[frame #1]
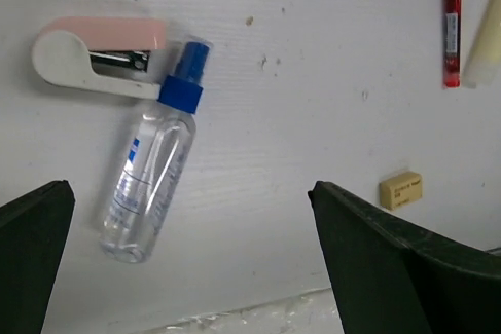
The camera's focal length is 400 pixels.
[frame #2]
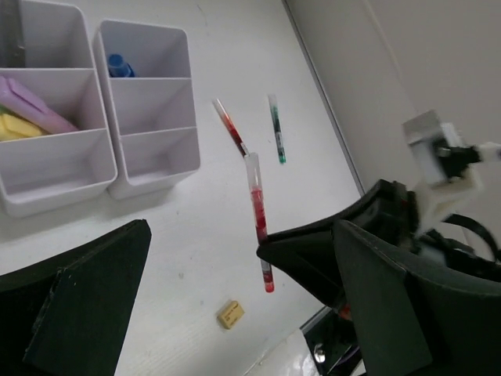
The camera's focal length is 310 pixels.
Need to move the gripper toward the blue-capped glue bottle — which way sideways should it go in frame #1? left
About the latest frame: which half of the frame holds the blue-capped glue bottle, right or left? left
